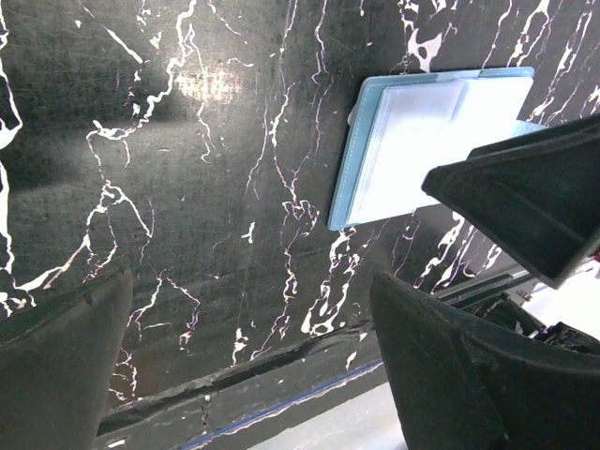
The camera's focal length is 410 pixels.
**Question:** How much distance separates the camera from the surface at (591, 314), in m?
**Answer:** About 0.743 metres

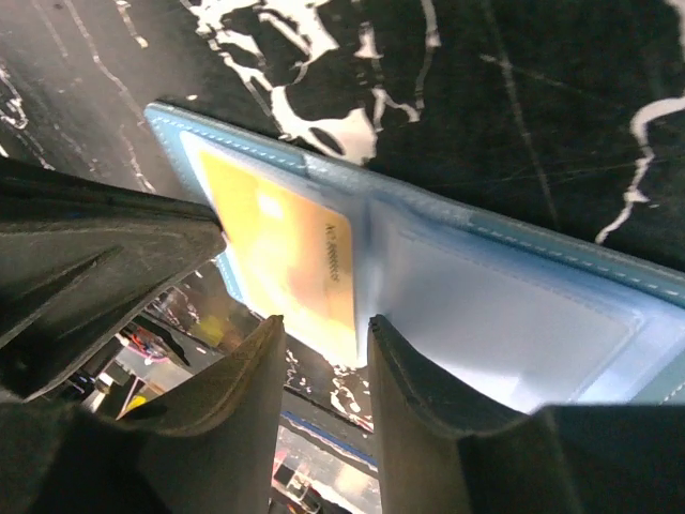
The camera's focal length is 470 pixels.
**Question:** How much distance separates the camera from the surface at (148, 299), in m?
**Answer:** About 0.155 metres

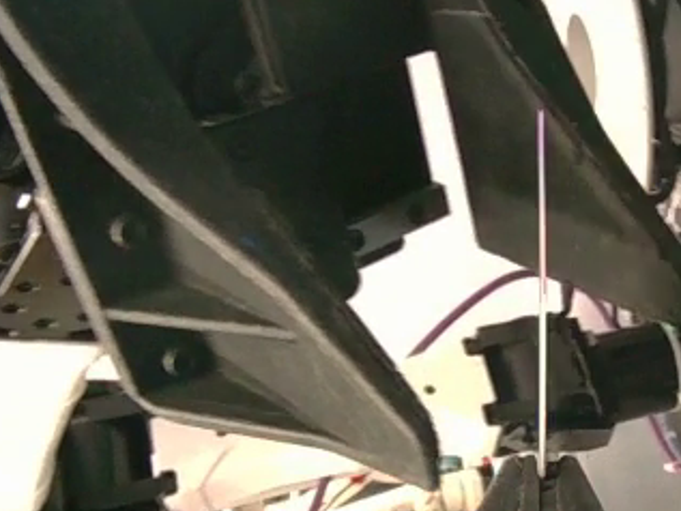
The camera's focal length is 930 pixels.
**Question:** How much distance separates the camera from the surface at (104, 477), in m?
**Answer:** About 0.523 metres

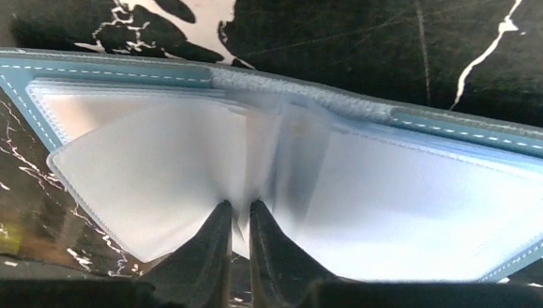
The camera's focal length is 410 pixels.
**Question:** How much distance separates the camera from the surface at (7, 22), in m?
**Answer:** About 0.095 metres

